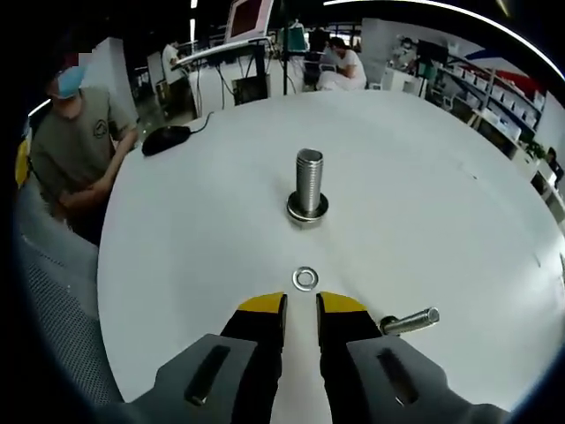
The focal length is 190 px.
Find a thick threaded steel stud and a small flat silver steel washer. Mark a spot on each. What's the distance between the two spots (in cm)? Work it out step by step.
Thick threaded steel stud: at (308, 185), depth ~ 13.4 cm
Small flat silver steel washer: at (305, 279), depth ~ 13.3 cm
Gap in the image plane ~ 7.0 cm
Depth gap = 13.4 - 13.3 = 0.1 cm
Distance = sqrt(gap in the image plane**2 + depth gap**2) = sqrt(7.0**2 + 0.1**2) = 7.0 cm
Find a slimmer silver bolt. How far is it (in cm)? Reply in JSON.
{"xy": [410, 321], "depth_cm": 6.9}
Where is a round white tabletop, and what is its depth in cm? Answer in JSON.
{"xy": [177, 265], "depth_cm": 13.7}
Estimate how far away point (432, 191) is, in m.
0.198
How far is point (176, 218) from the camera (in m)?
0.172
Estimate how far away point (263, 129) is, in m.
0.299
